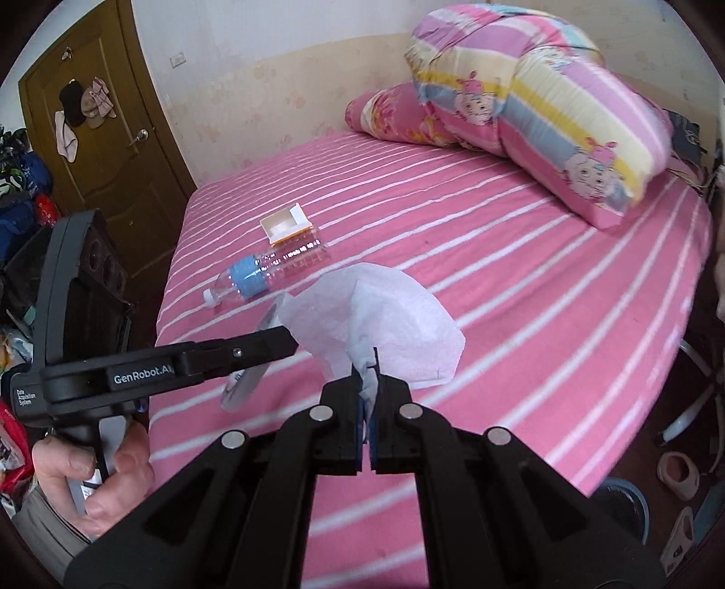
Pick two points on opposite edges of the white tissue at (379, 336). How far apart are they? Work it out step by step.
Physical span: about 7.3 cm
Edge pixels: (328, 273), (420, 387)
Span in the image = sqrt((420 - 328)^2 + (387 - 273)^2) = 146 px
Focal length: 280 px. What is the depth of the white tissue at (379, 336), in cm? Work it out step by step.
Distance from the camera = focal length * physical span / span in the image = 280 * 7.3 / 146 = 14.0 cm
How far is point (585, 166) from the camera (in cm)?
32.0
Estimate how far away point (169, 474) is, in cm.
21.4
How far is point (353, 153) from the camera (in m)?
0.877
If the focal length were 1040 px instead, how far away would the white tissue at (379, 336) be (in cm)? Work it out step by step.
Distance from the camera = focal length * physical span / span in the image = 1040 * 7.3 / 146 = 52.0 cm
